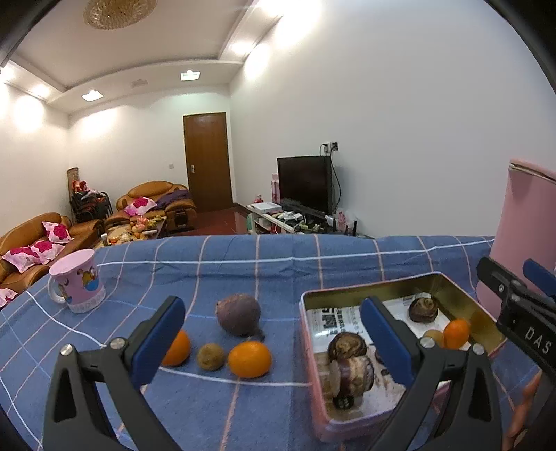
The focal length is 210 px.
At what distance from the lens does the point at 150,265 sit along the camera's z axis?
1.066 ft

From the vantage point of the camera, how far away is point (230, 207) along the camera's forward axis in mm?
4510

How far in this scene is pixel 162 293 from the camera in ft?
0.950

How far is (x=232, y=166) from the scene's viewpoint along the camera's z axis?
424.3 cm

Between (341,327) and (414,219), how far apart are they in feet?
3.623

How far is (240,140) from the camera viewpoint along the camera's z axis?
3.543 m

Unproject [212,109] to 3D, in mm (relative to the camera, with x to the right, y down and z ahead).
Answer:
(-1245, -2670, 3723)

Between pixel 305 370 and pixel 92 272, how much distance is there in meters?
0.346

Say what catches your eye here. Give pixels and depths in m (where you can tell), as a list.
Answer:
- tin [463, 298]
- blue checked worktop [243, 256]: 0.312 m

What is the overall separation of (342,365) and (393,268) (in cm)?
18.4

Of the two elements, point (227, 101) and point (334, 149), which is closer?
point (334, 149)

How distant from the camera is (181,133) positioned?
3.615 meters

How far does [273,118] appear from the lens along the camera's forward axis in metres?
2.306

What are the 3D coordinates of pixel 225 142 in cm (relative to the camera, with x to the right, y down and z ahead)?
(-96.6, -198.1, 405.4)

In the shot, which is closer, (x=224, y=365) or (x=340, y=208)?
(x=224, y=365)

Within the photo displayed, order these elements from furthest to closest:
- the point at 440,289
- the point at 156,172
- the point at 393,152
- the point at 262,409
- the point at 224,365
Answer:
the point at 156,172 > the point at 393,152 > the point at 440,289 > the point at 224,365 > the point at 262,409

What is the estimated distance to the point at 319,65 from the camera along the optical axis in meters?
1.343

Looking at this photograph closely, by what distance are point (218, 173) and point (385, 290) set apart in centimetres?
436.8
